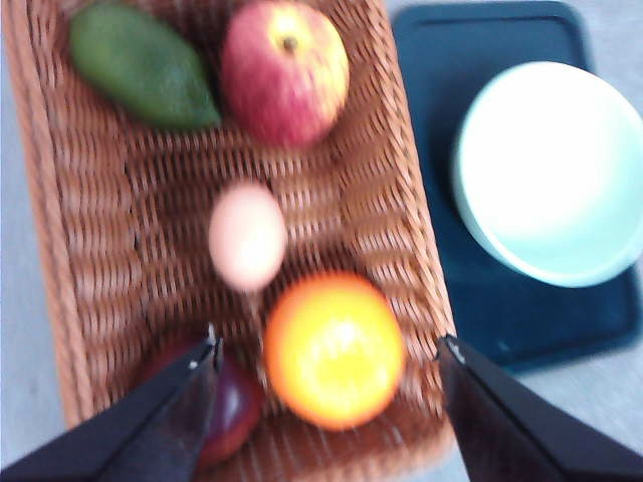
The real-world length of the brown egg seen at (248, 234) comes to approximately 6.2 cm.
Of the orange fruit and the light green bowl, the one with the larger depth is the light green bowl.
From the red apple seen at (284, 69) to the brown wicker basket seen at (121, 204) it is 12.4 cm.
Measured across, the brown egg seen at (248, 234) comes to 4.3 cm.
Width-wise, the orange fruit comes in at 7.4 cm.
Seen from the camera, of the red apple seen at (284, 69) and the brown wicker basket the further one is the brown wicker basket.
